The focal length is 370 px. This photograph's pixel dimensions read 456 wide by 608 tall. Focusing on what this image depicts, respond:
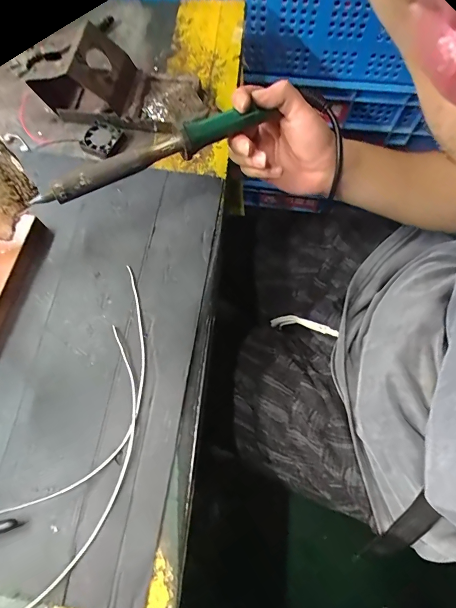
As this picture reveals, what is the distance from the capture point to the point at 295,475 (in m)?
0.426

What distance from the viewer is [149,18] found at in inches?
20.23

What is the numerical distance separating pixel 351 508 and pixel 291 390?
0.135 metres

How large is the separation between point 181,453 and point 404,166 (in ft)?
1.161

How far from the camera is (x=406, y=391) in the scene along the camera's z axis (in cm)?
34.7

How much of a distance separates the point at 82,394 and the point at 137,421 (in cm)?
6.0

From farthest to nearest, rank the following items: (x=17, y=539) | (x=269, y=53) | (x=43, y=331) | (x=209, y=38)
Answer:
(x=269, y=53) → (x=209, y=38) → (x=43, y=331) → (x=17, y=539)

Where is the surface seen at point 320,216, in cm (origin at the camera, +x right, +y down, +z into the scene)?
(13.2, -12.5, 53.2)

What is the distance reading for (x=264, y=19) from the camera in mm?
562

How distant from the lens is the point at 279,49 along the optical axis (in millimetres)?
605

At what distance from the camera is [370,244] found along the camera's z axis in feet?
1.586

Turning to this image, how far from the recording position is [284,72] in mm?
637

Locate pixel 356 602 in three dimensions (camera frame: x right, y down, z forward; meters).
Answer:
(0.311, 0.721, 0.904)

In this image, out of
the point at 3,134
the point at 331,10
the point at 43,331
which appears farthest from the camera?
the point at 331,10

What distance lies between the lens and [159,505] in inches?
12.29

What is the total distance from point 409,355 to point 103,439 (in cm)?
29.1

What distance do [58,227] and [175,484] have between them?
27.9 cm

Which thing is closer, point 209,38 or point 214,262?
point 214,262

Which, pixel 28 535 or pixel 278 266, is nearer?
pixel 28 535

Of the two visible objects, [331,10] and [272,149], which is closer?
[272,149]

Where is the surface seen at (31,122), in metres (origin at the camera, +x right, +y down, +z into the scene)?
(-0.247, -0.227, 0.469)

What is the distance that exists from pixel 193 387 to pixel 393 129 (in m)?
0.648

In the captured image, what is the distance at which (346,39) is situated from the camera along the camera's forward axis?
575 mm
